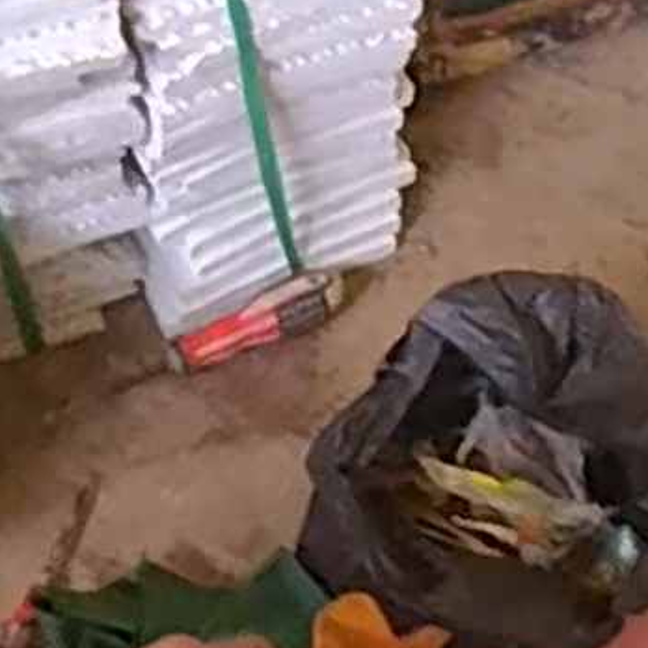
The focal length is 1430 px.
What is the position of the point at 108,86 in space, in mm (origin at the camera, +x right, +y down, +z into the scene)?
(-108, -119, 710)

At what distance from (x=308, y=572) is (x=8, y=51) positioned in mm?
300

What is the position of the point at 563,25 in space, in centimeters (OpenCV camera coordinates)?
(16.3, -20.3, 95.4)

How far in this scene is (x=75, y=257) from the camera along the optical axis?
818 millimetres

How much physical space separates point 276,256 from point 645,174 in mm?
262

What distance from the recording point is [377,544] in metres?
0.639

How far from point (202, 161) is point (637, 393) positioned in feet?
0.880

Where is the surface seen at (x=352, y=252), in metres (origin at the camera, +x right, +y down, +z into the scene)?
(0.017, -0.044, 0.862)

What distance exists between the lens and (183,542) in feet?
2.493

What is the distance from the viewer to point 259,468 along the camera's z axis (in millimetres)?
787

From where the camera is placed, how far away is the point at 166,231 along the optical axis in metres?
0.806

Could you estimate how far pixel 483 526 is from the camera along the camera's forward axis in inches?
27.23

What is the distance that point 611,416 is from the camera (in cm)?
65.7

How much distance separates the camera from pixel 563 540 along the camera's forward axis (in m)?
0.676

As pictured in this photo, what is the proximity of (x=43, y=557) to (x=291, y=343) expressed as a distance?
0.180m

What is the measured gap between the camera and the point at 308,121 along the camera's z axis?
31.34 inches
